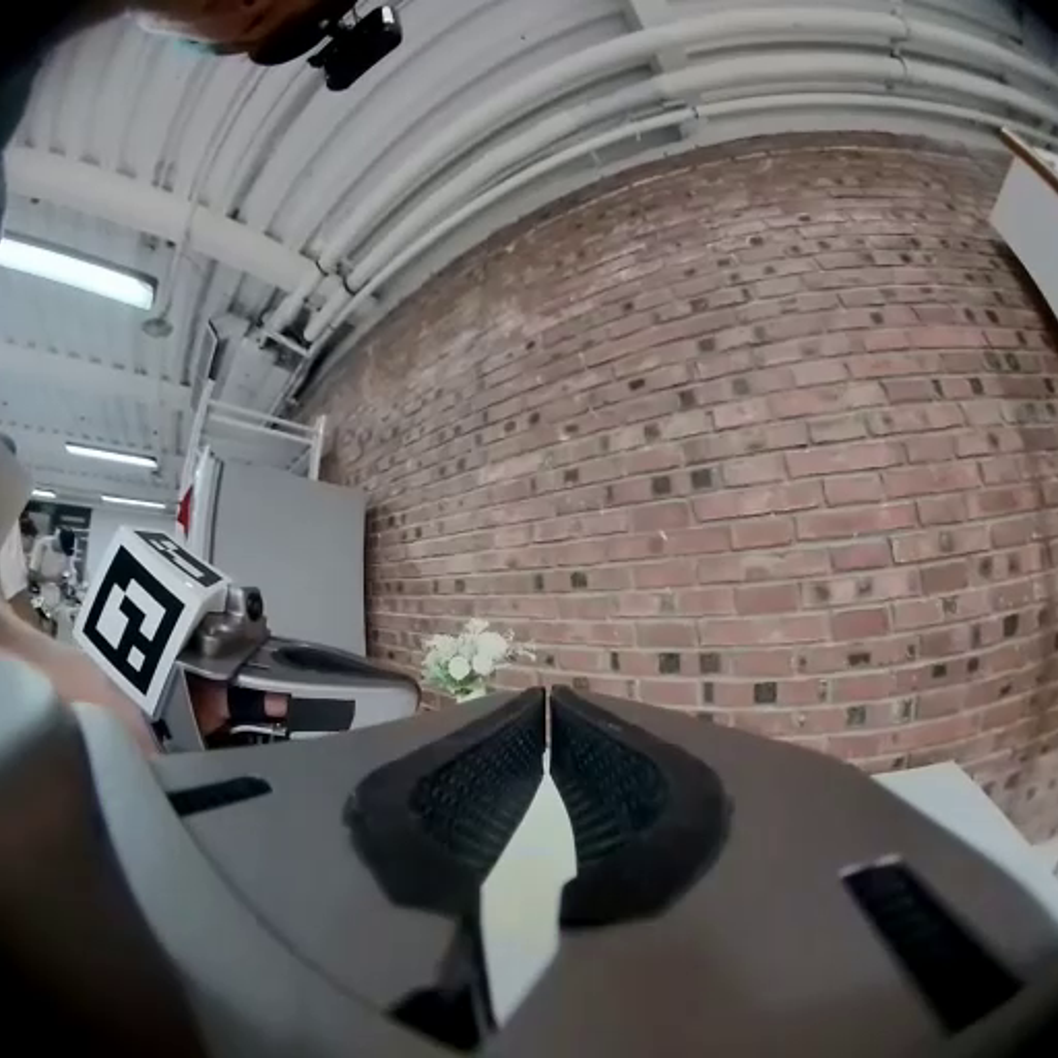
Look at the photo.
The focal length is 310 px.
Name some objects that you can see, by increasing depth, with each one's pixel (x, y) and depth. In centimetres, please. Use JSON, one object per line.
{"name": "white flower bouquet", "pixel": [461, 666], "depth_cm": 50.8}
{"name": "white panel", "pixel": [288, 536], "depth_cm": 74.9}

